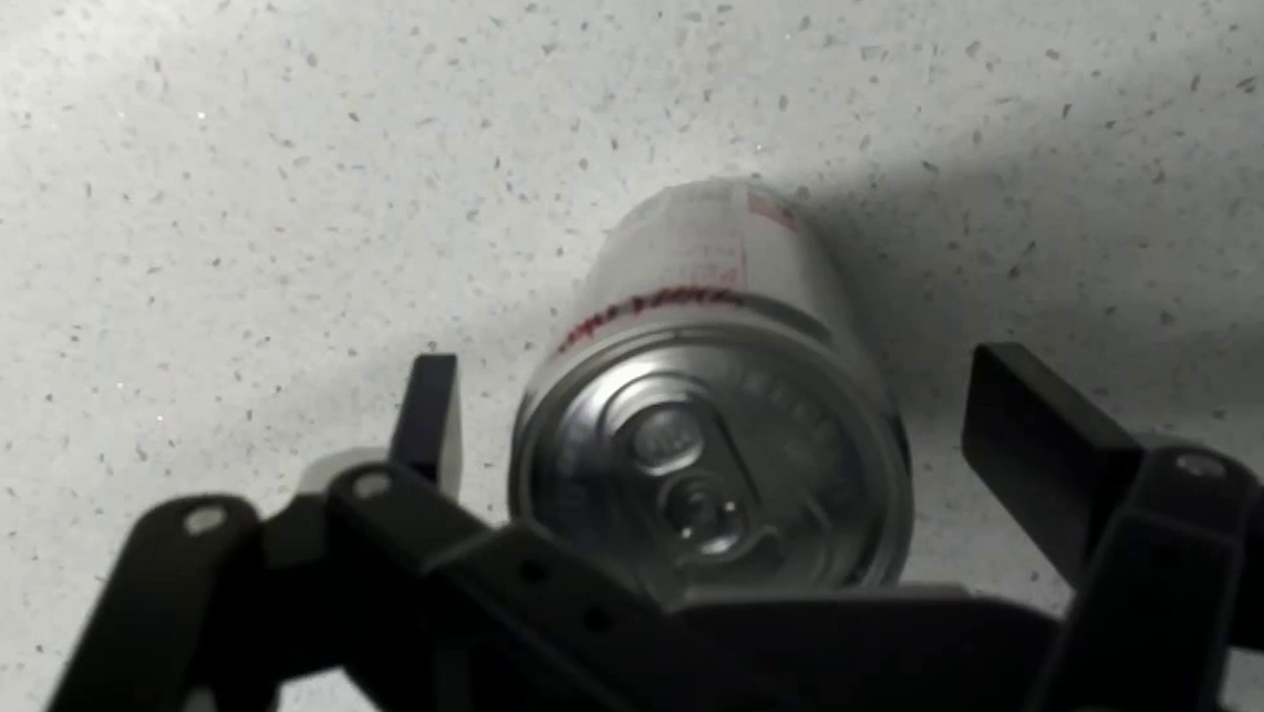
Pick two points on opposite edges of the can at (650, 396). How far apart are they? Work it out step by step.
Real size: about 4.9 cm
Edges: (519, 410), (878, 373)
Size in the image = sqrt((878 - 519)^2 + (410 - 373)^2) = 361 px
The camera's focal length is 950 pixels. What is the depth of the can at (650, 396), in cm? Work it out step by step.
Depth = focal length * real size / size in the image = 950 * 4.9 / 361 = 12.9 cm
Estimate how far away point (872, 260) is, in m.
0.208
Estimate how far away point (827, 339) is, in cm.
12.5
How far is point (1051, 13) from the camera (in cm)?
19.1
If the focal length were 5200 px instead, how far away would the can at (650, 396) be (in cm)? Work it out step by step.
Depth = focal length * real size / size in the image = 5200 * 4.9 / 361 = 70.6 cm
